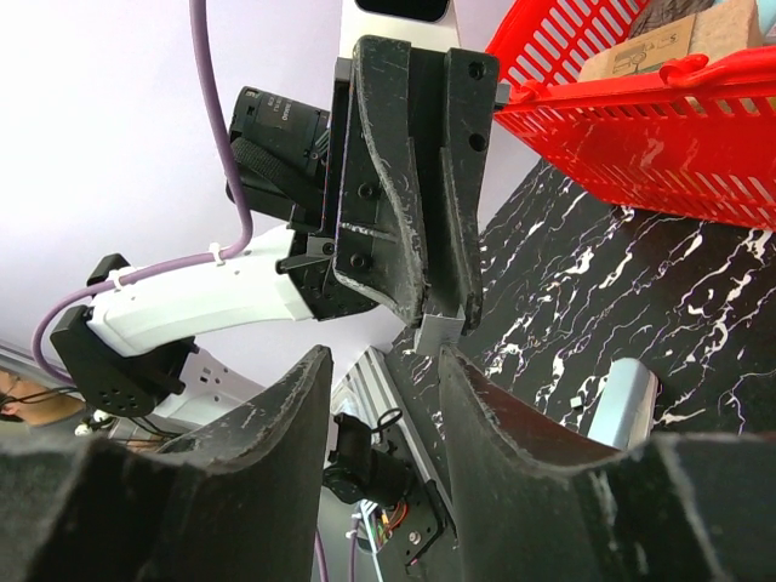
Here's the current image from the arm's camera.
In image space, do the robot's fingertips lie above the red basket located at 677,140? no
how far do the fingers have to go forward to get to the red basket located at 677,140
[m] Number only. 0.239
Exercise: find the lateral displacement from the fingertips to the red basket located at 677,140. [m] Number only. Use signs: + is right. +0.219
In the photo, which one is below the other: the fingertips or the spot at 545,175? the fingertips
